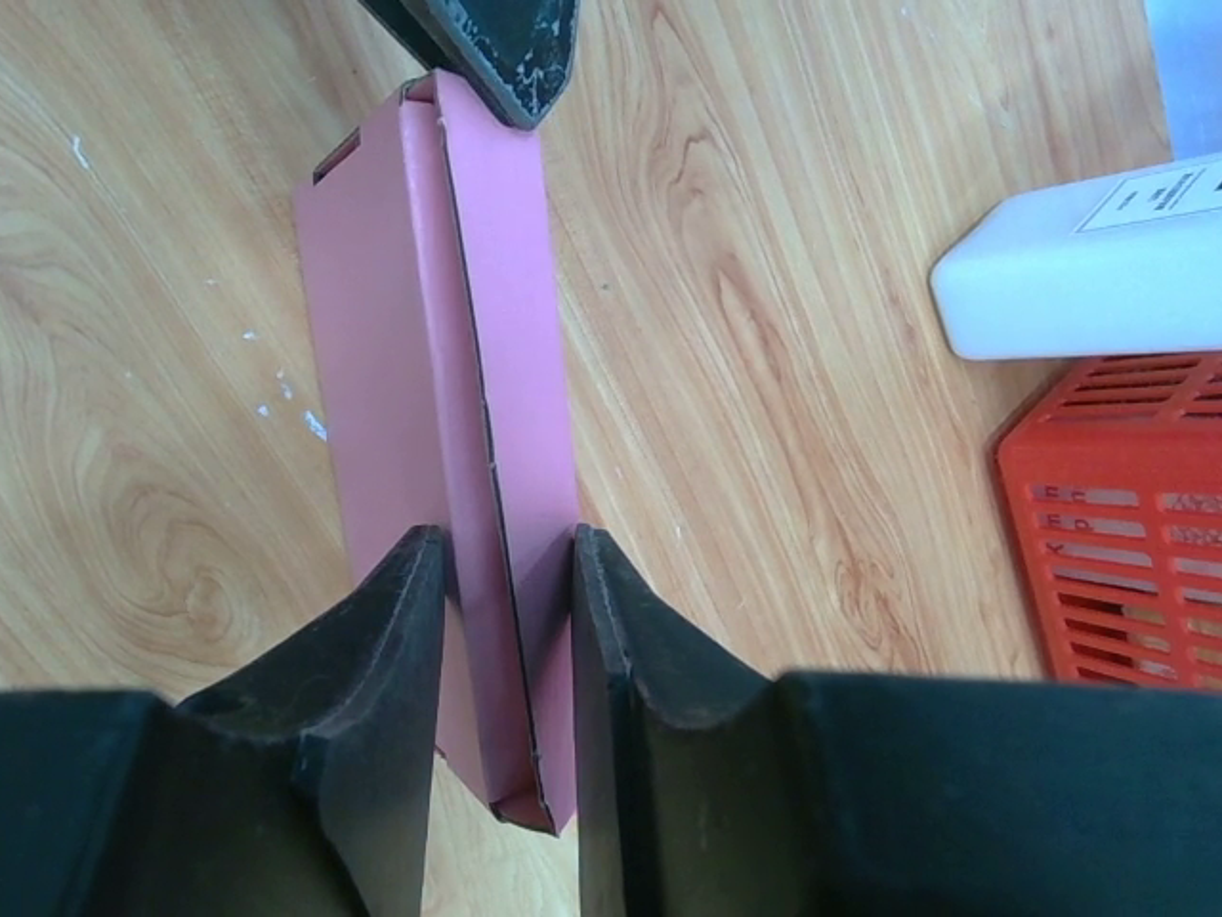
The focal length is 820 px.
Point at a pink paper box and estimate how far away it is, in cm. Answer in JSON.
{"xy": [422, 209], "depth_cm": 12.8}
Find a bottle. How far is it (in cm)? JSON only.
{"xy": [1154, 258], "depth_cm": 27.1}
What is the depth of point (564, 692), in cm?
14.3
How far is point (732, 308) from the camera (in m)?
0.279
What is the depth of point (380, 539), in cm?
17.7
